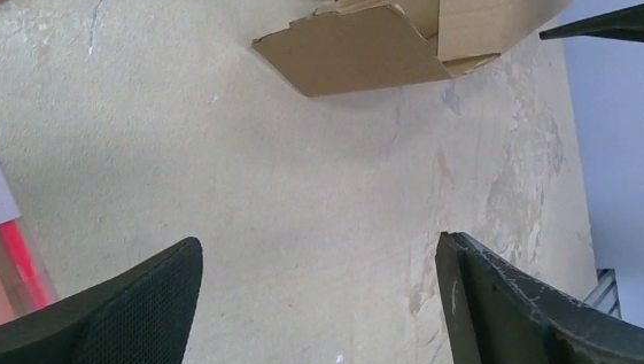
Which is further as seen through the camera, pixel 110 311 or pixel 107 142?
pixel 107 142

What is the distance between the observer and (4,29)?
171 mm

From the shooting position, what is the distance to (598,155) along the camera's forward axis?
69.1 centimetres

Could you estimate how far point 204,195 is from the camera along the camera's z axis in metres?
0.222

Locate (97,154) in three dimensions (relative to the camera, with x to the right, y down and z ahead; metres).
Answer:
(-0.084, -0.011, 0.190)

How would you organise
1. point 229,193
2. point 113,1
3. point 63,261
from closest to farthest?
point 63,261, point 113,1, point 229,193

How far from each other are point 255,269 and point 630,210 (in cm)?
64.1

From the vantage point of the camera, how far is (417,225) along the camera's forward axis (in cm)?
34.3

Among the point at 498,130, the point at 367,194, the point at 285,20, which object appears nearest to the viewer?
the point at 285,20

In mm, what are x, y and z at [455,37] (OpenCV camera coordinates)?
(67, -73, 241)

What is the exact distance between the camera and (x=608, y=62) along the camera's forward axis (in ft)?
2.190

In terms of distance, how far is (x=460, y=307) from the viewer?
13.2 centimetres

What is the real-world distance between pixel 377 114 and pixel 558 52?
1.443ft

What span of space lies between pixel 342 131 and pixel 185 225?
11.8 cm

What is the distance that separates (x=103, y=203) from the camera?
19.0cm

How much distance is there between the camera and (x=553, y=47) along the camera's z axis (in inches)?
24.38

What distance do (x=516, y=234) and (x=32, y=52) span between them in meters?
0.423

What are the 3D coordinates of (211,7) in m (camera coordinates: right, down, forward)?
(-0.052, -0.083, 0.234)

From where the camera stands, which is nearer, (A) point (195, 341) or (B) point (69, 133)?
(B) point (69, 133)

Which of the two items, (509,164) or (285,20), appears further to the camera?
(509,164)

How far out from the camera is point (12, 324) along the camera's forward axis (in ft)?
0.265

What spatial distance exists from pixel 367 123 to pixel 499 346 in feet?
0.741

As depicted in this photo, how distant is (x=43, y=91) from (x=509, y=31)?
0.712 ft
